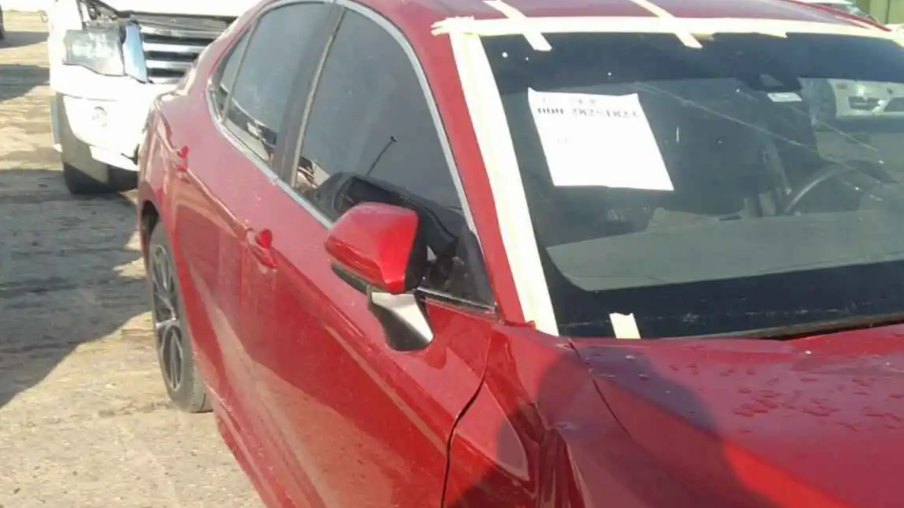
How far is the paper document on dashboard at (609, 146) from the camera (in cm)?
239.6
